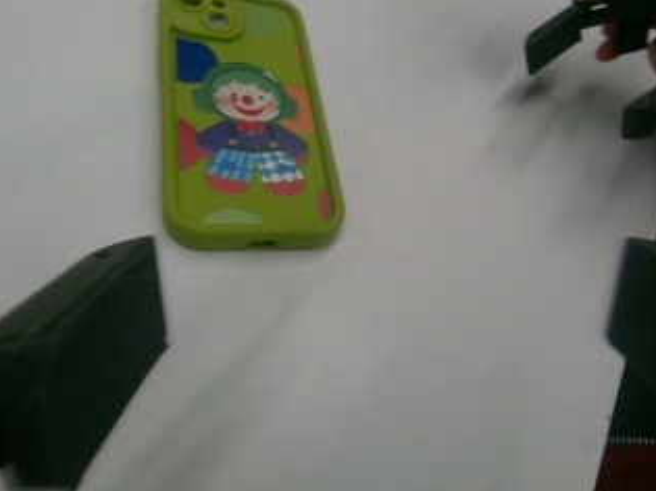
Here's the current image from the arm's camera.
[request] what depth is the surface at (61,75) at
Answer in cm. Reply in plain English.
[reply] Approximately 20 centimeters.
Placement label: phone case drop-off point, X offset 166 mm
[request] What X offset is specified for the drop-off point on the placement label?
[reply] The specified X offset is 166 mm.
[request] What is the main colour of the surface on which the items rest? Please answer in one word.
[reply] White
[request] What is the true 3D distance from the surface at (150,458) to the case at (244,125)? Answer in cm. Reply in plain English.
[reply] ~14 centimeters
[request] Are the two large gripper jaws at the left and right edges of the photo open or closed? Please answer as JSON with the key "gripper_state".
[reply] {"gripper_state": "open"}
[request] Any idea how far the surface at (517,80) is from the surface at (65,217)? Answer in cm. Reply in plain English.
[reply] I'd say 29 centimeters.
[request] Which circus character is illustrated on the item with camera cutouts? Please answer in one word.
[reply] Clown
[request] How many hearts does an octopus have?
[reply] An octopus has three hearts.
